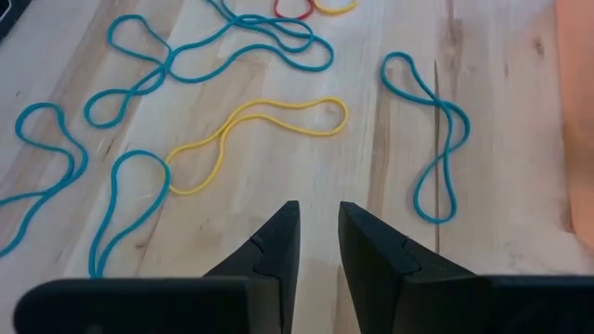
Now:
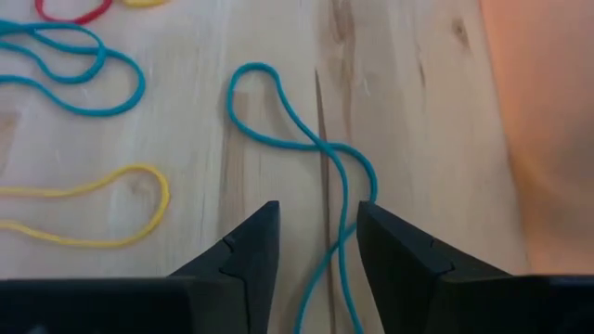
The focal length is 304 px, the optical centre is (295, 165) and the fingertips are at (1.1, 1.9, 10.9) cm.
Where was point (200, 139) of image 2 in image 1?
[365, 90]
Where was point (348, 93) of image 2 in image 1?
[455, 76]
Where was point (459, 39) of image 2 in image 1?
[537, 51]
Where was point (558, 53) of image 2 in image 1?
out of view
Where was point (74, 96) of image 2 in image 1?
[294, 58]
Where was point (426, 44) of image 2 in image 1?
[512, 53]
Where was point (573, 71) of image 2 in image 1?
out of view
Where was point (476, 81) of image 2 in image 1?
[546, 79]
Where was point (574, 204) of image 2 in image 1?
out of view
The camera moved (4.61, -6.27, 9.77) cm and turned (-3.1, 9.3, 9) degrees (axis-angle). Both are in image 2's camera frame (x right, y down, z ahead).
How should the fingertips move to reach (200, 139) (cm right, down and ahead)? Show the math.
Match in image 1: (365, 90)
Lens distortion: small
Without the rotation = (365, 90) rotated by (3.1, -9.3, -9) degrees = (302, 68)
Disparity in x = 302 − 200 = 102 px
Pixels from centre = 302 − 295 = 7 px
Depth = (focal length × move right − pixels from centre × move ahead) / disparity = (304 × 4.61 − 7 × 9.77) / 102 = (1401.44 − 68.39) / 102 = 1333.05 / 102 = 13.1 cm
Right of the camera = (x − centre x) × depth / focal length = (200 − 295) × 13.1 / 304 = -4.1 cm
Down from the camera = (y − centre y) × depth / focal length = (139 − 165) × 13.1 / 304 = -1.1 cm
From the fingertips = (right, down, depth) − fingertips = (-4.1, -1.1, 13.1) − (1.1, 1.9, 10.9) = (-5.2, -3.0, 2.2) cm
Between the fingers? no
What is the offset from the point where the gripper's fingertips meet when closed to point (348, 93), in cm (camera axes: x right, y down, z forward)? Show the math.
Match in image 1: (455, 76)
Lens distortion: small
Without the rotation = (455, 76) rotated by (3.1, -9.3, -9) degrees = (383, 45)
Disparity in y = 45 − 93 = -48 px
Pixels from centre = 45 − 165 = -120 px
Depth = (focal length × move down − pixels from centre × move ahead) / disparity = (304 × (-6.27) − (-120) × 9.77) / (-48) = (-1906.08 − (-1172.4)) / (-48) = -733.68 / (-48) = 15.3 cm
Right of the camera = (x − centre x) × depth / focal length = (348 − 295) × 15.3 / 304 = 2.7 cm
Down from the camera = (y − centre y) × depth / focal length = (93 − 165) × 15.3 / 304 = -3.6 cm
From the fingertips = (right, down, depth) − fingertips = (2.7, -3.6, 15.3) − (1.1, 1.9, 10.9) = (1.6, -5.5, 4.4) cm
Between the fingers? no
